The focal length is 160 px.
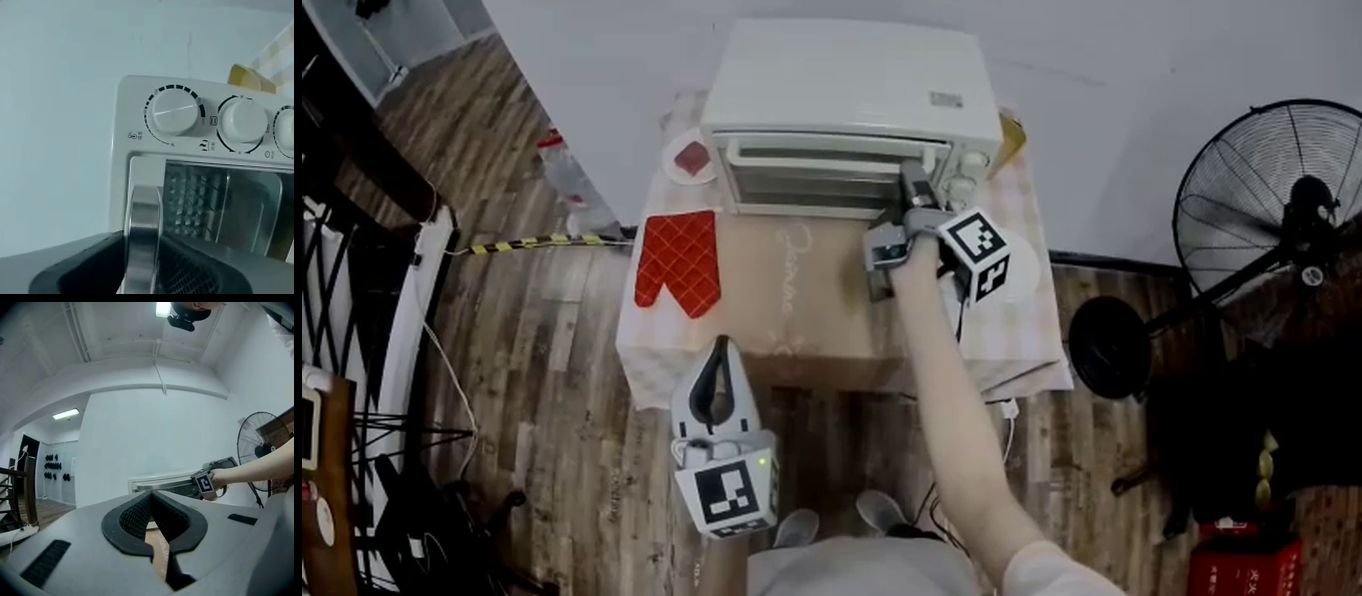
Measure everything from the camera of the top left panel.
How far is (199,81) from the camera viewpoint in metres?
0.140

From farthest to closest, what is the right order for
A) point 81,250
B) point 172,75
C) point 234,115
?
point 172,75 > point 234,115 > point 81,250

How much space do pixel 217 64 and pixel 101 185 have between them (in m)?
0.597

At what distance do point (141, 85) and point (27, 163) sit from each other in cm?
64.2

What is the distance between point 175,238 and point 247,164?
10.0 centimetres

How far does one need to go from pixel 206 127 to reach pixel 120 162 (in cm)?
8.3

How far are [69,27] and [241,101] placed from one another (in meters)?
0.761

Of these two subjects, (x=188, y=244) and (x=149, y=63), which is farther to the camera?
(x=149, y=63)

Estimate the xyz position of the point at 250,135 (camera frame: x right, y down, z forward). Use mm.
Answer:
(90, -11, 123)

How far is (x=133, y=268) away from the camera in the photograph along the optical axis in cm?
9.2

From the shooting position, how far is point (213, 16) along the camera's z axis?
19.97 inches

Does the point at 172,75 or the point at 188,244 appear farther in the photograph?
the point at 172,75

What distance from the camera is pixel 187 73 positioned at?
1.685ft

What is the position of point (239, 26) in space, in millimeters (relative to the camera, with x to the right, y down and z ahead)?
(374, -490, 499)

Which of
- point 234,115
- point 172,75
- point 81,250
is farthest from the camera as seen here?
point 172,75

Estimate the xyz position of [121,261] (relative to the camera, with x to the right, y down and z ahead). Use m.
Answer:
(-0.017, 0.078, 0.092)

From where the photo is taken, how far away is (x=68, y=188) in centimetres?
53.6

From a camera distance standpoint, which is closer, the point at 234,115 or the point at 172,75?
the point at 234,115

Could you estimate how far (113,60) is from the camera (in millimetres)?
534

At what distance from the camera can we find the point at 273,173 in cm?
14.9

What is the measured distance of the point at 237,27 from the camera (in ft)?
1.639

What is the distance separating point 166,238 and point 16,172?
0.734 metres

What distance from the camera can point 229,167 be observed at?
143 millimetres
